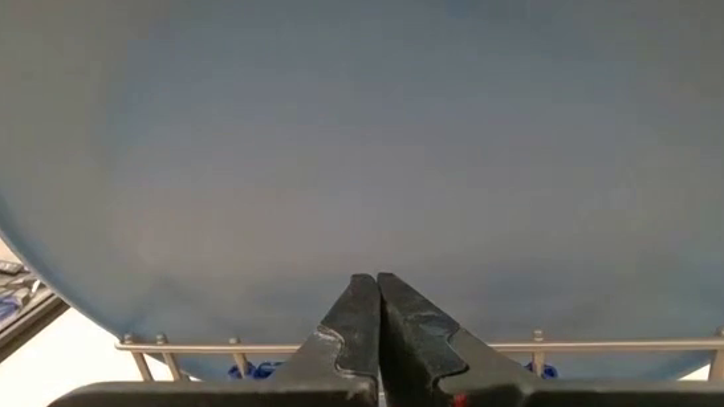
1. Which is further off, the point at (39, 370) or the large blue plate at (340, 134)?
the point at (39, 370)
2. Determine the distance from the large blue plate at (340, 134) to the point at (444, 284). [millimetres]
63mm
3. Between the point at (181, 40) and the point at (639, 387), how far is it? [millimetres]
118mm
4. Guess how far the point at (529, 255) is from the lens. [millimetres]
139mm
